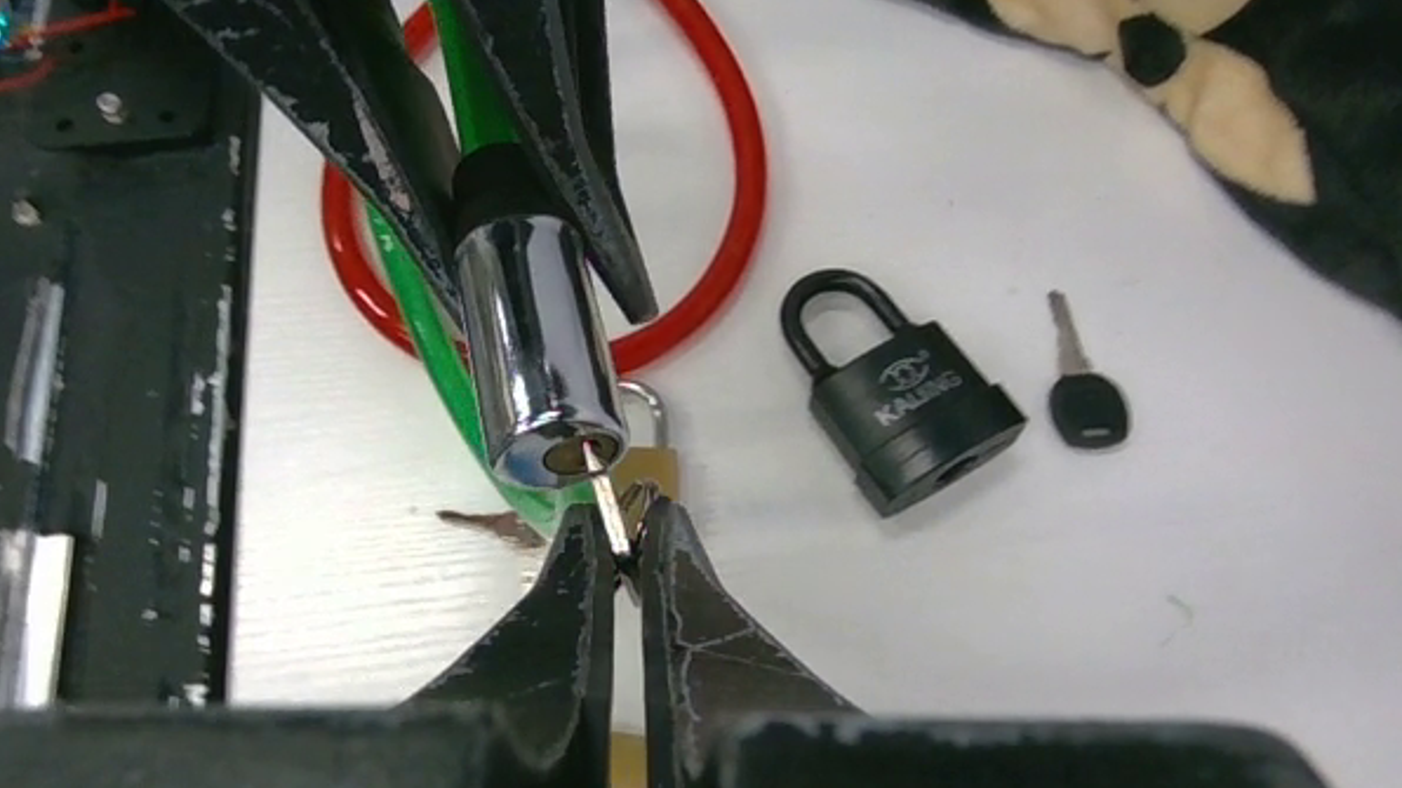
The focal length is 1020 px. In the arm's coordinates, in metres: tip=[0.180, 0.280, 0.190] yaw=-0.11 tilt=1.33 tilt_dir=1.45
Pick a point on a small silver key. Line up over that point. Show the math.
Small silver key: at (605, 492)
Spot straight below the gripper: (622, 714)
Offset right in the picture ~ -0.004 m
Offset up in the picture ~ 0.003 m
Picture right, in the arm's axes = (cos(yaw), sin(yaw)) = (cos(-0.11), sin(-0.11)) = (0.994, -0.110)
Picture up, in the arm's axes = (-sin(yaw), cos(yaw)) = (0.110, 0.994)
Move = offset right * picture right + offset up * picture up = -0.004 * (0.994, -0.110) + 0.003 * (0.110, 0.994) = (-0.004, 0.003) m
Goal = tip + move = (0.180, 0.280) + (-0.004, 0.003) = (0.176, 0.283) m
Distance to move = sqrt((-0.004)**2 + 0.003**2) = 0.005 m
Lined up before moving (within 0.02 m)? 0.005 < 0.02, so yes
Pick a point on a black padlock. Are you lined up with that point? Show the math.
Black padlock: at (902, 408)
Spot straight below the gripper: (622, 714)
Offset right in the picture ~ 0.089 m
Offset up in the picture ~ 0.092 m
Picture right, in the arm's axes = (cos(yaw), sin(yaw)) = (cos(-0.11), sin(-0.11)) = (0.994, -0.110)
Picture up, in the arm's axes = (-sin(yaw), cos(yaw)) = (0.110, 0.994)
Move = offset right * picture right + offset up * picture up = 0.089 * (0.994, -0.110) + 0.092 * (0.110, 0.994) = (0.099, 0.082) m
Goal = tip + move = (0.180, 0.280) + (0.099, 0.082) = (0.279, 0.362) m
Distance to move = sqrt(0.099**2 + 0.082**2) = 0.129 m
Lined up (within 0.02 m)? 0.129 >= 0.02, so no
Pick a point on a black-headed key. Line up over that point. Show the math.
Black-headed key: at (1083, 405)
Spot straight below the gripper: (622, 714)
Offset right in the picture ~ 0.160 m
Offset up in the picture ~ 0.103 m
Picture right, in the arm's axes = (cos(yaw), sin(yaw)) = (cos(-0.11), sin(-0.11)) = (0.994, -0.110)
Picture up, in the arm's axes = (-sin(yaw), cos(yaw)) = (0.110, 0.994)
Move = offset right * picture right + offset up * picture up = 0.160 * (0.994, -0.110) + 0.103 * (0.110, 0.994) = (0.170, 0.085) m
Goal = tip + move = (0.180, 0.280) + (0.170, 0.085) = (0.350, 0.365) m
Distance to move = sqrt(0.170**2 + 0.085**2) = 0.190 m
Lined up before moving (within 0.02 m)? 0.190 >= 0.02, so no
